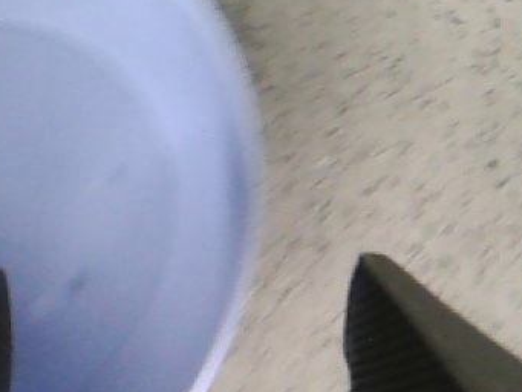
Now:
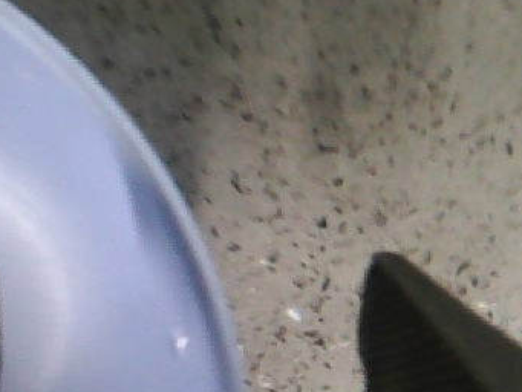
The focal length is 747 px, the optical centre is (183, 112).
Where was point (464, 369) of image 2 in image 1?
on the gripper
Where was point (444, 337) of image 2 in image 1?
on the gripper
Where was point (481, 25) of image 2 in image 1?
[419, 27]
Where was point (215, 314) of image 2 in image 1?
moved
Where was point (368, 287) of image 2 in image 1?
on the gripper
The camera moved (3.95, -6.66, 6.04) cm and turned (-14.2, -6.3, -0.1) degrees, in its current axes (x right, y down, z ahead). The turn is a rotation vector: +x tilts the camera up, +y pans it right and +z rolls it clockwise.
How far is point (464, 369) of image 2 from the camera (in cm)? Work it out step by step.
In image 1: it moves with the camera, so can't triangulate
Depth ≈ 8.1 cm
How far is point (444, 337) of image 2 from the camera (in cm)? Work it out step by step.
In image 1: it moves with the camera, so can't triangulate
Depth ≈ 8.7 cm
